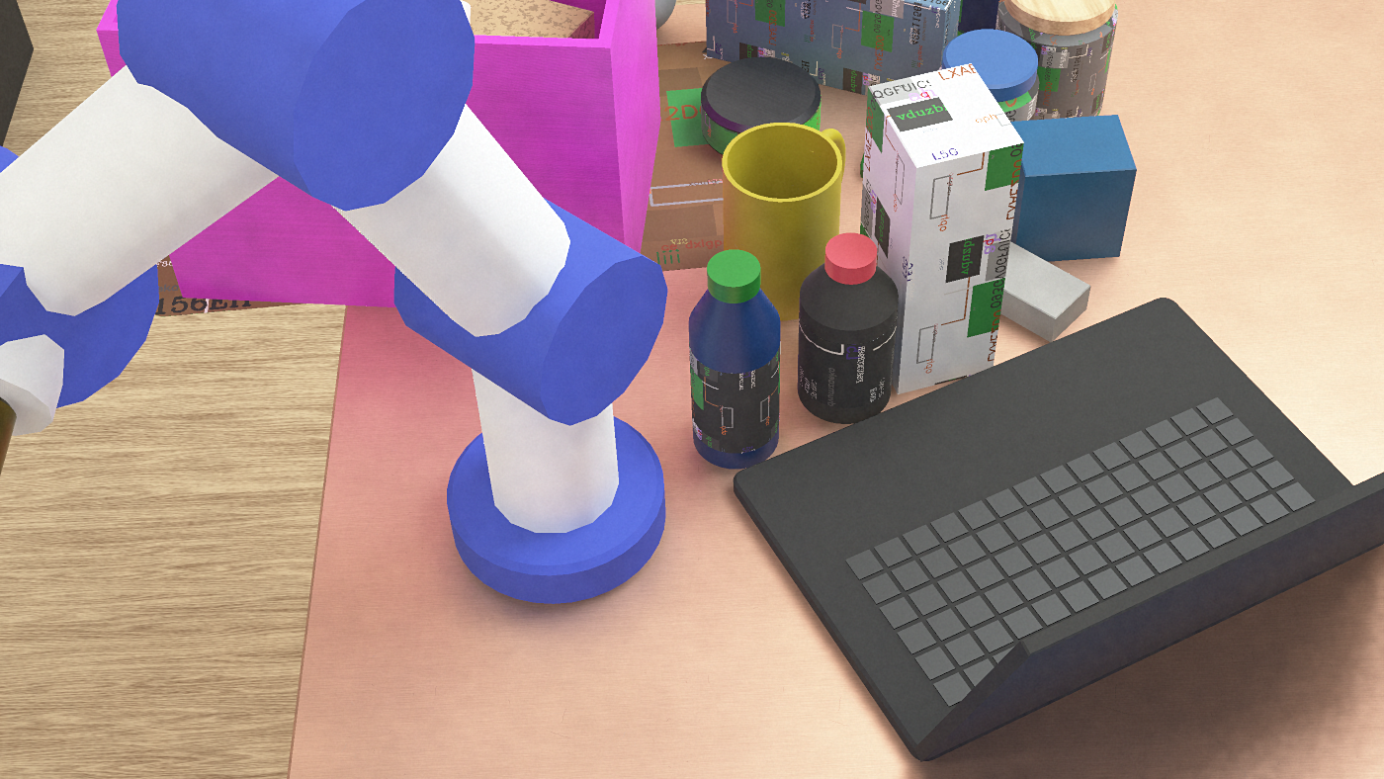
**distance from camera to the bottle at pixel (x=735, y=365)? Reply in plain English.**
Its depth is about 106.8 centimetres.

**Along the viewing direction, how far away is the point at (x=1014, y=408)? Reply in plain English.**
That's 114.8 centimetres.

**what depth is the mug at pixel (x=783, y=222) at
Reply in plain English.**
Close to 115.6 centimetres.

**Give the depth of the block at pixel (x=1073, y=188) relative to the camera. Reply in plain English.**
That's 120.2 centimetres.

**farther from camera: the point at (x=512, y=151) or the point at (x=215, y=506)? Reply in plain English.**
The point at (x=215, y=506) is farther.

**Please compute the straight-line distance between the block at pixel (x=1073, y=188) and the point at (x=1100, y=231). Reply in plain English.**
Best guess: 4.7 centimetres.

